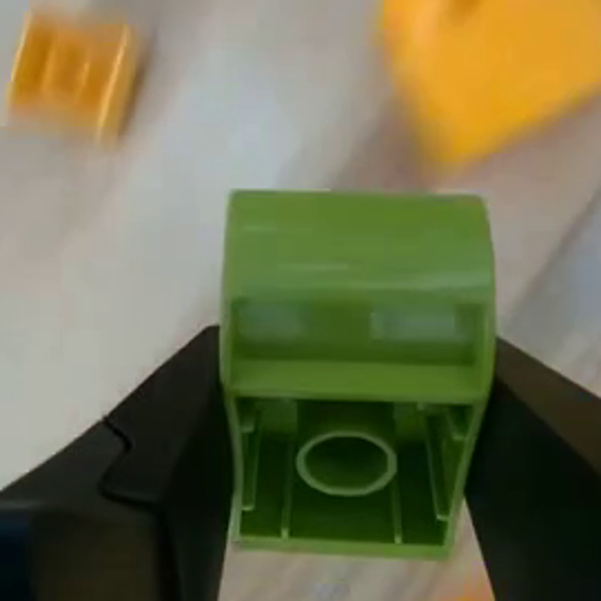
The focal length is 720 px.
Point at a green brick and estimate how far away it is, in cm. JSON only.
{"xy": [355, 373], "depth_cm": 8.6}
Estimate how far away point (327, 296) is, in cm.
8.3
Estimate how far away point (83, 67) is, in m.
0.22
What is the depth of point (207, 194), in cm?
24.1
